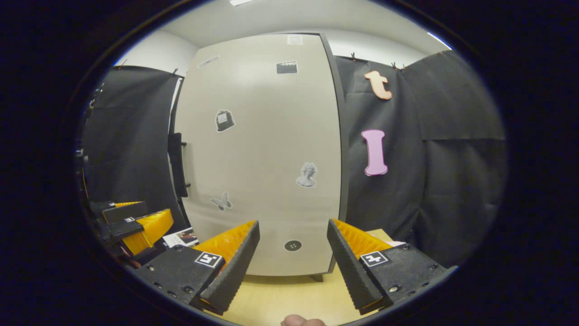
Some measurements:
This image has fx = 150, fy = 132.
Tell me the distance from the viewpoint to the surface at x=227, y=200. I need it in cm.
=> 26.0
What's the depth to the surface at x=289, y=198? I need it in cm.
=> 26.3
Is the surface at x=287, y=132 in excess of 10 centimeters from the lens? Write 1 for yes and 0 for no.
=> 1
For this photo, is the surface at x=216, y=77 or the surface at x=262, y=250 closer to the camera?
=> surface at x=216, y=77
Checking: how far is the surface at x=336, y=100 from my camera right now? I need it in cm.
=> 24.4
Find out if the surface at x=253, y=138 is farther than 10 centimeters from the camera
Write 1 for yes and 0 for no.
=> 1
